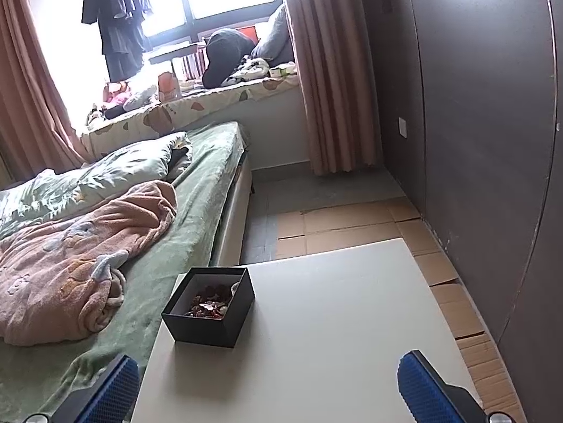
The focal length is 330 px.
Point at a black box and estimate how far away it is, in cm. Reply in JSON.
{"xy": [204, 331], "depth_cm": 46.6}
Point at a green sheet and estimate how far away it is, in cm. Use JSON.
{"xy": [0, 384], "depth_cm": 47.0}
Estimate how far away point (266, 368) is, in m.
0.429
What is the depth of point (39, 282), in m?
0.601
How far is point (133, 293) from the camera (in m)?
0.641
